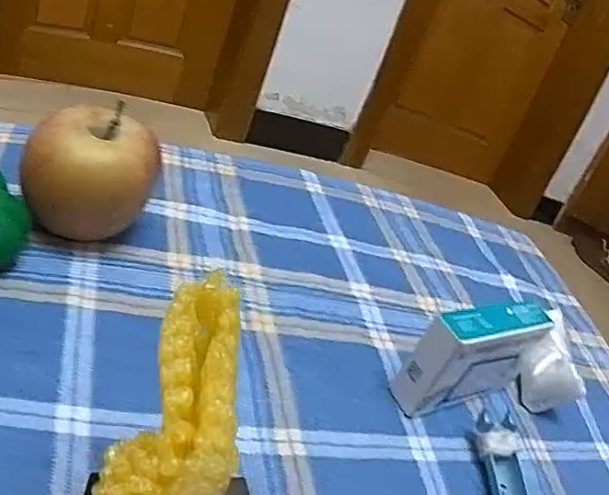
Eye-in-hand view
Could you tell me how far apart the spot at pixel (124, 2) and the spot at pixel (576, 414) really are (mm)?
1794 mm.

closest to cam between the spot at pixel (239, 85) and the spot at pixel (338, 239)?
The spot at pixel (338, 239).

At what distance from the camera does the spot at pixel (124, 2) appear (mm)?
1678 mm.

What is the depth value of the spot at pixel (135, 426) (mm)?
190 mm.

depth from camera for the spot at pixel (405, 140)
Answer in mm.
2265 mm.

